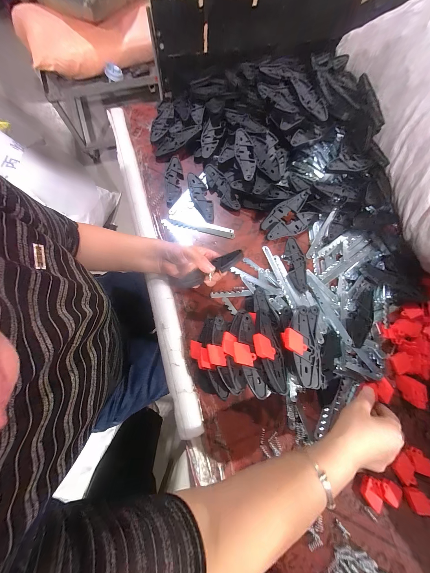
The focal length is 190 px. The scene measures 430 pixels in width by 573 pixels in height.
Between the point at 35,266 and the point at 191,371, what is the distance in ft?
0.913

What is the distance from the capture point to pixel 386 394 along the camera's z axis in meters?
0.347

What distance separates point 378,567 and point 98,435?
0.583 m

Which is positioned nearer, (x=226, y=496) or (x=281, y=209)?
(x=226, y=496)

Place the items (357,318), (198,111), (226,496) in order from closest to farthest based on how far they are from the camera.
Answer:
(226,496) < (357,318) < (198,111)

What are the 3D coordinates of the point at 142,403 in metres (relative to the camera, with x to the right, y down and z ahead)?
(-0.180, 0.287, 0.467)

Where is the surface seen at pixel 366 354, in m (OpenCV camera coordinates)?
(0.293, 0.132, 0.368)

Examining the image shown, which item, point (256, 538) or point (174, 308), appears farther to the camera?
point (174, 308)

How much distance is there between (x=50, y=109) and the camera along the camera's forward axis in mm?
1462

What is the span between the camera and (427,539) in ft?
0.978

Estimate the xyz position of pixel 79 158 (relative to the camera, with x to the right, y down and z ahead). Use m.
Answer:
(-1.000, -0.941, 1.399)

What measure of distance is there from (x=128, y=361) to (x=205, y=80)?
28.15 inches

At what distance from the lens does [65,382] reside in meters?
0.205

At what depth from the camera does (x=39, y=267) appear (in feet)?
0.679

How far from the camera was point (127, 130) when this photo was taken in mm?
482

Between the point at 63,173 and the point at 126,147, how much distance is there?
903 mm

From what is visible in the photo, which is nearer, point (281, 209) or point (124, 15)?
point (281, 209)

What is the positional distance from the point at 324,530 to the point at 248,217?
567 mm

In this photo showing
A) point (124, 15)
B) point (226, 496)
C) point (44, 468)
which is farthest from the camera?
point (124, 15)

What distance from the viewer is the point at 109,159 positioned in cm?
133.0

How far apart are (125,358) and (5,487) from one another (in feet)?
1.075

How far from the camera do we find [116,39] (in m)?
0.952

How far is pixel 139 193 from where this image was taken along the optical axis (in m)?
0.432
